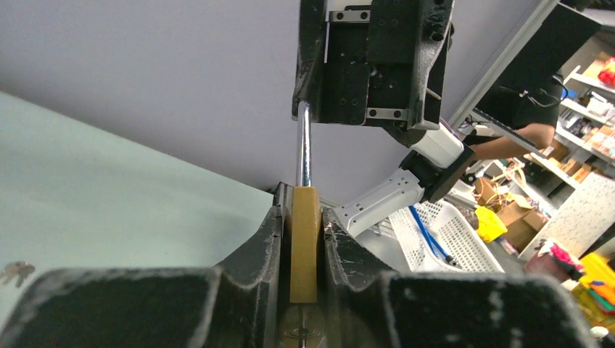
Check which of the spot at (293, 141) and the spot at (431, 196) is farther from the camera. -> the spot at (293, 141)
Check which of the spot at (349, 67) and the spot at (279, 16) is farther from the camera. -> the spot at (279, 16)
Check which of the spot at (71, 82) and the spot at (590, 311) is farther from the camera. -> the spot at (590, 311)
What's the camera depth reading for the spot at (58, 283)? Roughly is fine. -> about 34 mm
